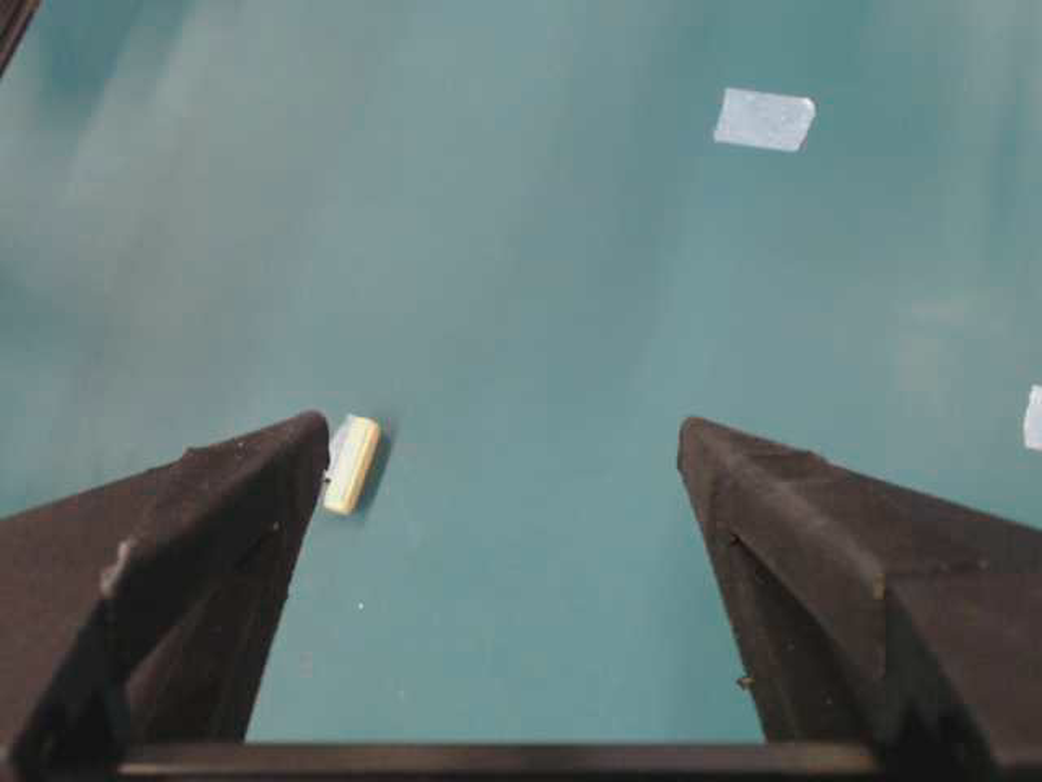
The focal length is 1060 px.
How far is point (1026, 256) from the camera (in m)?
0.30
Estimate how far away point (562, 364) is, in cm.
28.7
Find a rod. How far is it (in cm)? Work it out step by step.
Location: (352, 463)
Opposite edges: (333, 512), (365, 417)
Size in pixels = sqrt((365 - 333)^2 + (512 - 417)^2) = 100 px
Actual size: about 2.5 cm
Depth = focal length * actual size / size in pixels = 1060 * 2.5 / 100 = 26.5 cm
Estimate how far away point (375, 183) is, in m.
0.30
